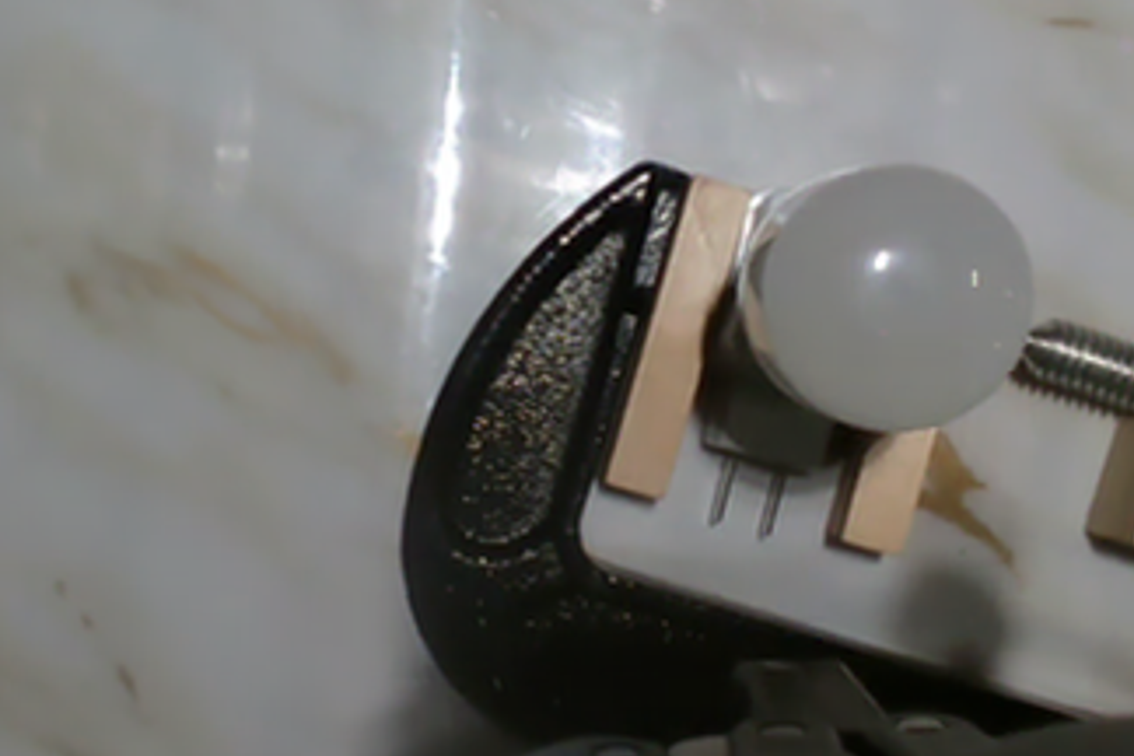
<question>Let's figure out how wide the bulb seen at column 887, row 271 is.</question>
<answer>approx. 5.2 centimeters</answer>
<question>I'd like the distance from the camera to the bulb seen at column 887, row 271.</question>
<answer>approx. 28.0 centimeters</answer>
